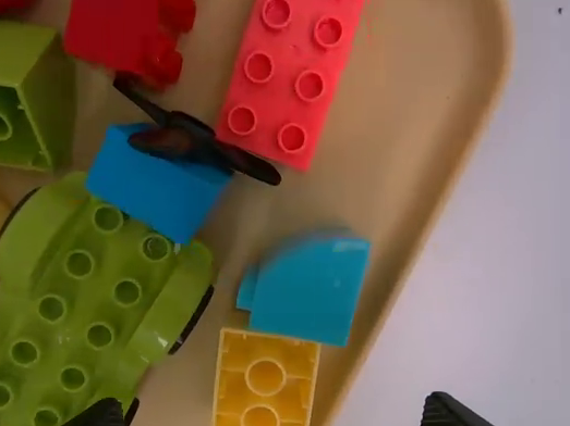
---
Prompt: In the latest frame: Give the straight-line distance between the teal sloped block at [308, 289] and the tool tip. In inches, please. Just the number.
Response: 1.6

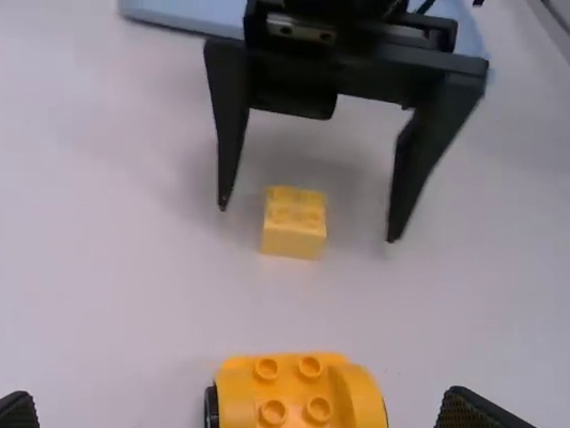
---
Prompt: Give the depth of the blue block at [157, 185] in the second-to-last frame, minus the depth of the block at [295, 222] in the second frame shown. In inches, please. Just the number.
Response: -3.9

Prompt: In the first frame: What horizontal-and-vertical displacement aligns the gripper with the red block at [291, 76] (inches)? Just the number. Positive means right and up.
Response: [+0.2, +2.7]

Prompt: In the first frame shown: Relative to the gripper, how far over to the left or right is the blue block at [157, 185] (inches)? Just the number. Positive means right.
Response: -1.2

